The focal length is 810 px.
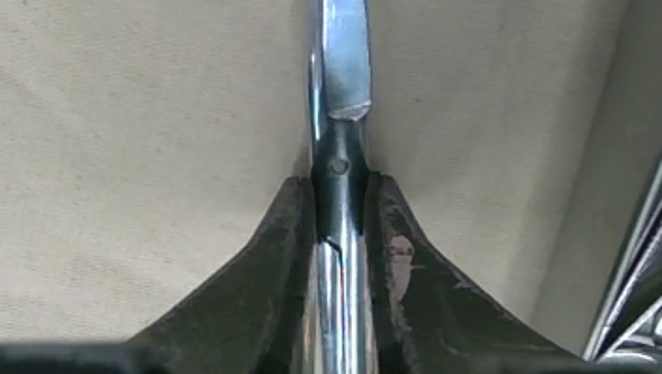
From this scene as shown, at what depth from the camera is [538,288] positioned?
0.16 m

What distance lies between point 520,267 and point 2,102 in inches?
3.93

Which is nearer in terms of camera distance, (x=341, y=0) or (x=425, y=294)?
(x=425, y=294)

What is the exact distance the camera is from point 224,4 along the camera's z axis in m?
0.13

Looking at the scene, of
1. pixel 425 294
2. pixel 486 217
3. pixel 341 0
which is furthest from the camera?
pixel 486 217

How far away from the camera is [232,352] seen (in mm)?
77

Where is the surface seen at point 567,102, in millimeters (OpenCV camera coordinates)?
(40, -14, 136)

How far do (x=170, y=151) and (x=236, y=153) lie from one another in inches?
0.47

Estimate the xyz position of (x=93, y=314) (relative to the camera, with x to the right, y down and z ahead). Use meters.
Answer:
(-0.049, 0.026, 0.172)

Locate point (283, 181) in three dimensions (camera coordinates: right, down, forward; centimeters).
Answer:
(-0.9, -0.1, 14.9)

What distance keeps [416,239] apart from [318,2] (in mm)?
41

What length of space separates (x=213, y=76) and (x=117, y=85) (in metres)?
0.02

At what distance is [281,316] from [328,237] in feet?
0.22

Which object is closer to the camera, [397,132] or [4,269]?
[397,132]

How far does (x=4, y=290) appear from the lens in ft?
0.56

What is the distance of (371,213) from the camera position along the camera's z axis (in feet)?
0.44

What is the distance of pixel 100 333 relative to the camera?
17.5 centimetres

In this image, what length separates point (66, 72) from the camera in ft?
0.45

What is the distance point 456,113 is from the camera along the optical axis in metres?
0.14

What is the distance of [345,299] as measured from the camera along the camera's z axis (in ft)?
0.55

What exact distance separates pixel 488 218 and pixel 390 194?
0.03 m

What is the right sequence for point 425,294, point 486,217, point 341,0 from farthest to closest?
point 486,217 > point 341,0 > point 425,294
